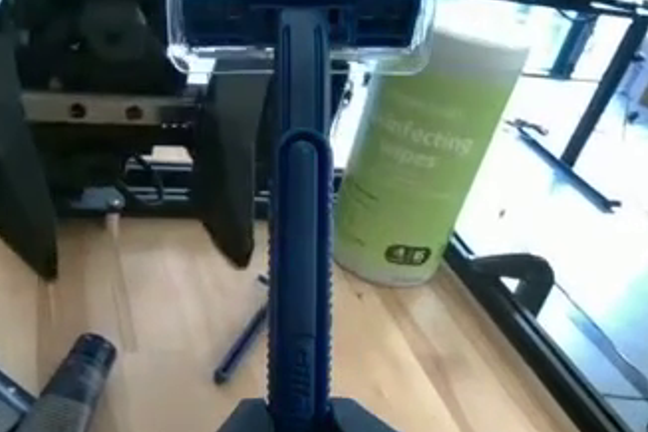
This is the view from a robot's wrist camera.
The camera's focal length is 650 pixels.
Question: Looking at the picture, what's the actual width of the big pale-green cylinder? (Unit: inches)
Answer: 3.9 in

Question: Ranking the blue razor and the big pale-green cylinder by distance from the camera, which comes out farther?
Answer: The big pale-green cylinder

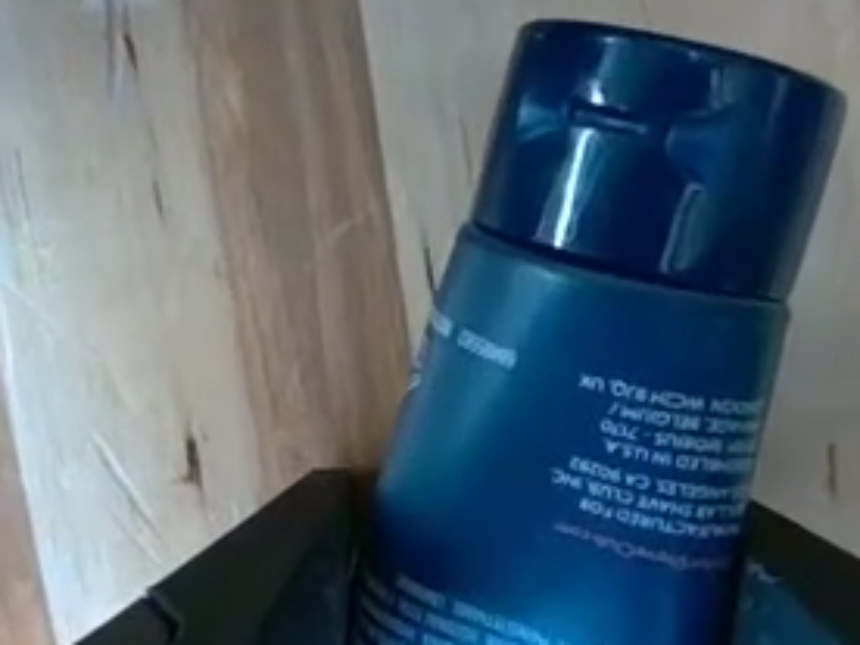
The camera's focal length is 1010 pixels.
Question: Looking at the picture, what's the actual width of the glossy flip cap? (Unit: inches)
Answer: 0.7 in

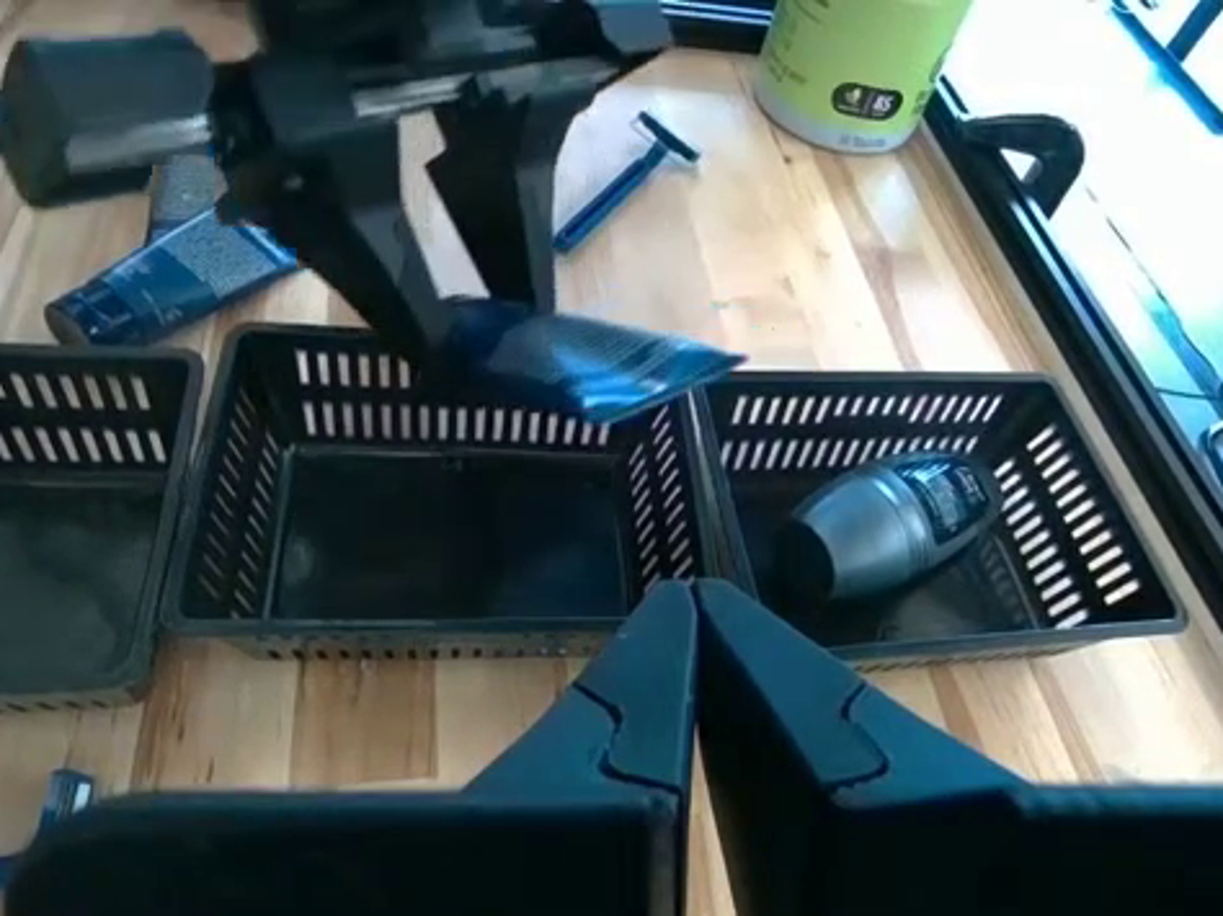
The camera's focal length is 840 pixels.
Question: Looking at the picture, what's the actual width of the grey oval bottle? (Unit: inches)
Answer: 1.7 in

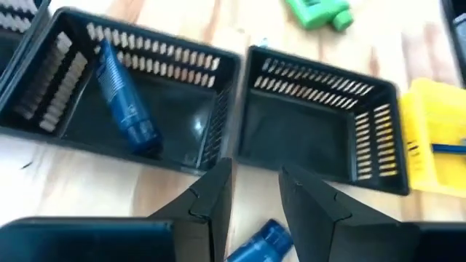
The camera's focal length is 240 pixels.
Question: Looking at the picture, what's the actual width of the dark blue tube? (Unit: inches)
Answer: 1.1 in

